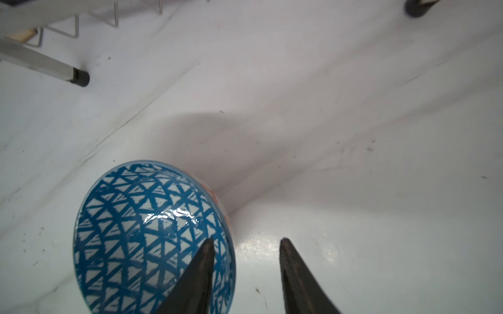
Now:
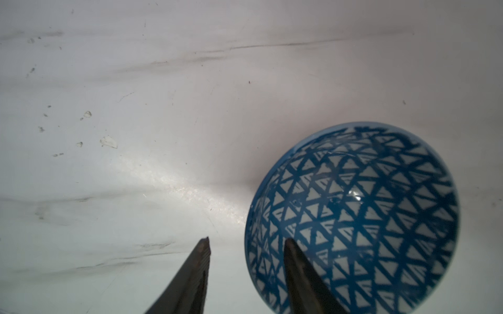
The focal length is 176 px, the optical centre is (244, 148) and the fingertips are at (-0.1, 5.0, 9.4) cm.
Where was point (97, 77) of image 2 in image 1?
[40, 203]
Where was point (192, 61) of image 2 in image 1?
[80, 166]
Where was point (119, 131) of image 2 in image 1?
[59, 232]
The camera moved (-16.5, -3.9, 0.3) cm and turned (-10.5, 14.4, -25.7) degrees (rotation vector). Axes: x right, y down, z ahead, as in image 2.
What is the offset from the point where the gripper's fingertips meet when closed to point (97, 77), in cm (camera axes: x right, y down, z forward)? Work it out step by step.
In image 1: (40, 203)
Lens distortion: small
With the camera's turn undone = (40, 203) rotated by (10.5, -14.4, 25.7) degrees = (-112, 37)
Disparity in x = -112 − 97 = -209 px
Pixels from centre = -112 − 244 = -356 px
Depth = (focal length × move right − pixels from centre × move ahead) / disparity = (176 × (-16.5) − (-356) × 0.3) / (-209) = (-2904 − (-106.8)) / (-209) = -2797.2 / (-209) = 13.4 cm
Right of the camera ≈ -11.2 cm
Down from the camera ≈ -5.1 cm
From the fingertips = (right, down, depth) − fingertips = (-11.2, -5.1, 13.4) − (-0.1, 5.0, 9.4) = (-11.1, -10.1, 4.0) cm
Between the fingers? no
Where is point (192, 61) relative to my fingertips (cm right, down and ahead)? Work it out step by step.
In image 1: (80, 166)
Lens distortion: small
With the camera's turn undone = (80, 166) rotated by (10.5, -14.4, 25.7) degrees = (-20, 19)
Disparity in x = -20 − 192 = -212 px
Pixels from centre = -20 − 244 = -264 px
Depth = (focal length × move right − pixels from centre × move ahead) / disparity = (176 × (-16.5) − (-264) × 0.3) / (-212) = (-2904 − (-79.2)) / (-212) = -2824.8 / (-212) = 13.3 cm
Right of the camera ≈ -4.0 cm
Down from the camera ≈ -6.2 cm
From the fingertips = (right, down, depth) − fingertips = (-4.0, -6.2, 13.3) − (-0.1, 5.0, 9.4) = (-3.9, -11.2, 3.9) cm
Between the fingers? no
